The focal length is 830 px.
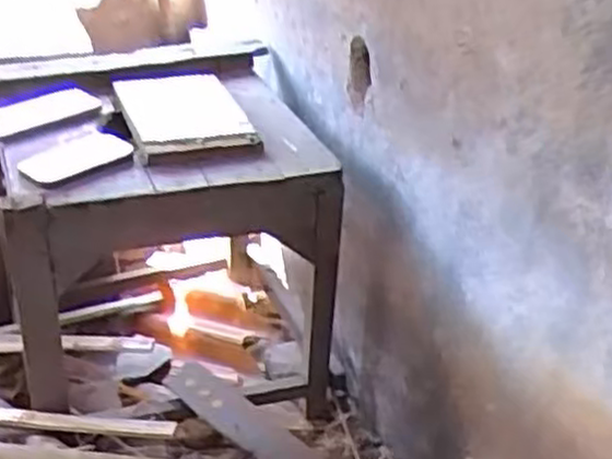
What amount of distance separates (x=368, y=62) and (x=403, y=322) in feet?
1.19

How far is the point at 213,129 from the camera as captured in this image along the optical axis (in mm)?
1293

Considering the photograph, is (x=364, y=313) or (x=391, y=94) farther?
(x=364, y=313)

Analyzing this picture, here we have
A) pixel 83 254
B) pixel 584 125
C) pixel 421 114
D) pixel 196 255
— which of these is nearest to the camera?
pixel 584 125

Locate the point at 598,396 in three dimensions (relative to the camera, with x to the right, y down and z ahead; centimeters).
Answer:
(27.6, 15.7, 77.6)

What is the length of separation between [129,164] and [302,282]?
0.52 m

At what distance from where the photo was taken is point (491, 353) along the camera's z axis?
3.093ft

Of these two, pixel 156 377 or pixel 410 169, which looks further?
pixel 156 377

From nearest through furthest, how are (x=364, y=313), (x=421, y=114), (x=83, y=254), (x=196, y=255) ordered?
(x=421, y=114) < (x=83, y=254) < (x=364, y=313) < (x=196, y=255)

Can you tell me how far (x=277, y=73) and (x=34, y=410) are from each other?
2.315 feet

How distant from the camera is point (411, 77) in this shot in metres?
1.00

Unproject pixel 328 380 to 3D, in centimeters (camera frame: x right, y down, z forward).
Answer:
(3.6, 24.4, 133.6)

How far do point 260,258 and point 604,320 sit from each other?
977 mm

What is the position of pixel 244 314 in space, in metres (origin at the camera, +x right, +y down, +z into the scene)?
(-0.116, 0.159, 1.557)

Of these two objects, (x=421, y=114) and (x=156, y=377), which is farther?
(x=156, y=377)

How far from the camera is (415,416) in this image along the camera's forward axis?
3.823ft

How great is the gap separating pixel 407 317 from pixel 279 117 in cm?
39.0

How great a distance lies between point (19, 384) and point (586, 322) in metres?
0.94

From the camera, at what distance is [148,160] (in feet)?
3.73

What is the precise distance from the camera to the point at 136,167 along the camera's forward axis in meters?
1.11

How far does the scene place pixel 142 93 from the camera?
53.83 inches

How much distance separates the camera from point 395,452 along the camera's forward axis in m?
1.23

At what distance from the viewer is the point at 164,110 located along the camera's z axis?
1336 mm
